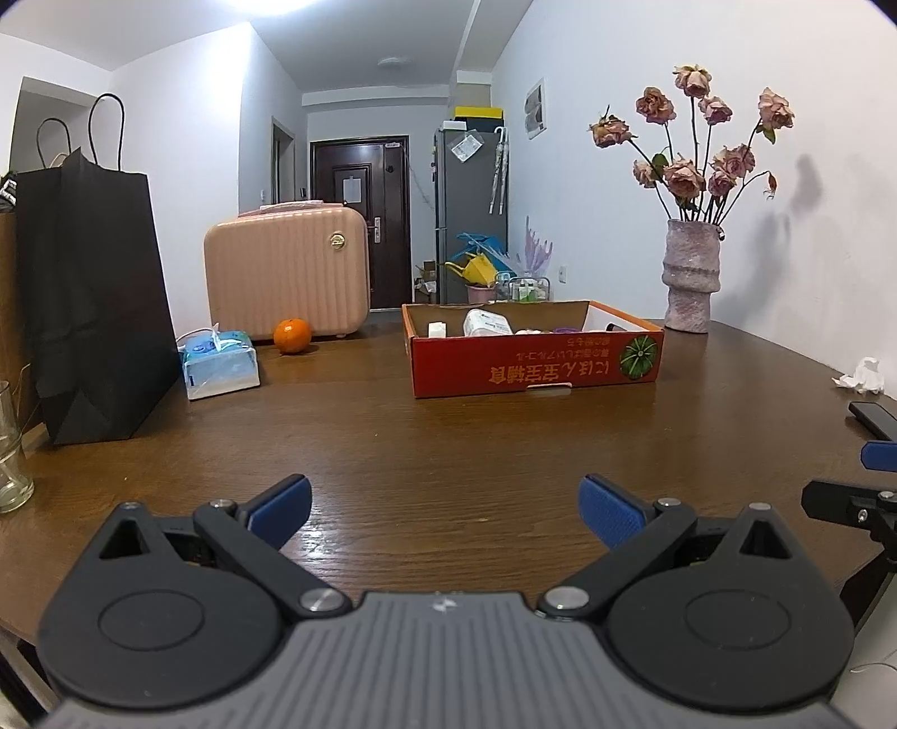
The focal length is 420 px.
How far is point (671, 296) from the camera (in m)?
0.791
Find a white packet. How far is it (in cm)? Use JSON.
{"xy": [485, 323], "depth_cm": 55.6}
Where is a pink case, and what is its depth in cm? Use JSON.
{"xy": [286, 270], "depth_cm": 66.0}
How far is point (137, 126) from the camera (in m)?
2.048
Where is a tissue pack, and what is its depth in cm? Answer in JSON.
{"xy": [220, 365], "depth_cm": 46.5}
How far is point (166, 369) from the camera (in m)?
0.493
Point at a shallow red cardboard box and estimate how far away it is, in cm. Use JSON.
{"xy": [533, 370], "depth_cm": 46.6}
